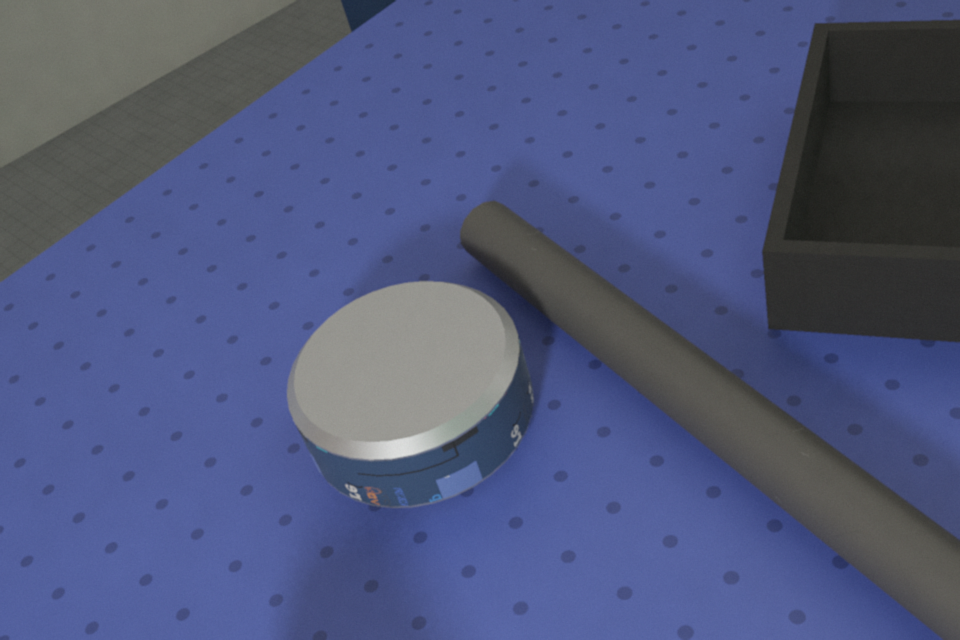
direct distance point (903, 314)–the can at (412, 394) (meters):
0.17
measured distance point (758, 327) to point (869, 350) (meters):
0.04
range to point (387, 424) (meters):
0.40
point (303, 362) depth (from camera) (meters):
0.43
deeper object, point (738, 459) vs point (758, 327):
point (758, 327)
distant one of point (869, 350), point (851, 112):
point (851, 112)
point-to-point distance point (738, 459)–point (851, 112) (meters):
0.20
